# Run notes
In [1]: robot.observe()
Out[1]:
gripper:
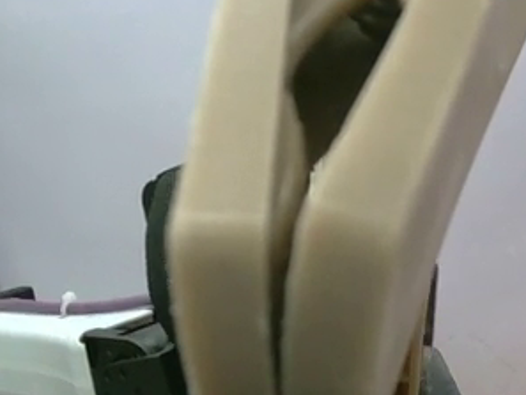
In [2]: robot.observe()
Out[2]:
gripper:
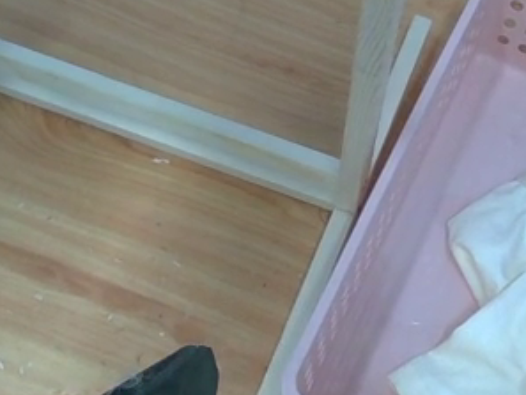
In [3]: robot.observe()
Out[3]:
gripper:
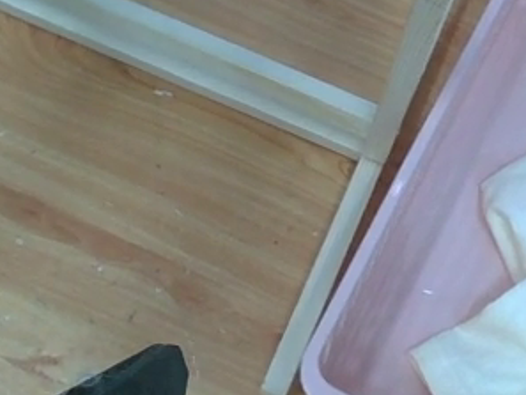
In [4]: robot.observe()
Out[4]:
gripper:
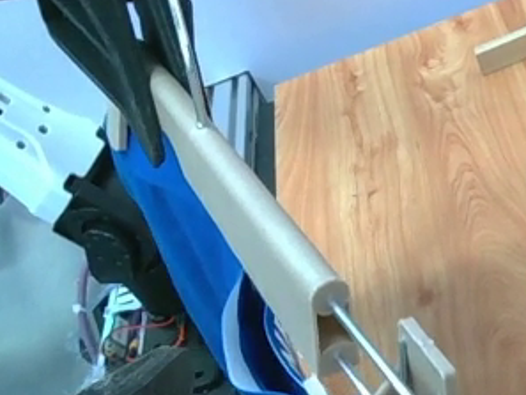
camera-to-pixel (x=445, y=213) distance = 58 cm
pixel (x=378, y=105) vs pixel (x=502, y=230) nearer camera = pixel (x=502, y=230)
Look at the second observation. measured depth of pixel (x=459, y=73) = 46 cm
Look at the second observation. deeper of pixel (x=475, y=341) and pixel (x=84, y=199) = pixel (x=84, y=199)
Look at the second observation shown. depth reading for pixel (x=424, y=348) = 41 cm
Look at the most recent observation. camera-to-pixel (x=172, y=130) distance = 27 cm
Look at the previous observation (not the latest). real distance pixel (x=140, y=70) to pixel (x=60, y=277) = 12 cm
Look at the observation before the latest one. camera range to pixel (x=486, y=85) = 42 cm
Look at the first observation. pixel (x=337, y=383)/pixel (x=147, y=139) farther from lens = pixel (x=147, y=139)
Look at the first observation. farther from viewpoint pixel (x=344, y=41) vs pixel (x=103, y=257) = pixel (x=103, y=257)
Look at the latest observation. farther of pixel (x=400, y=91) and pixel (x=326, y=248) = pixel (x=400, y=91)
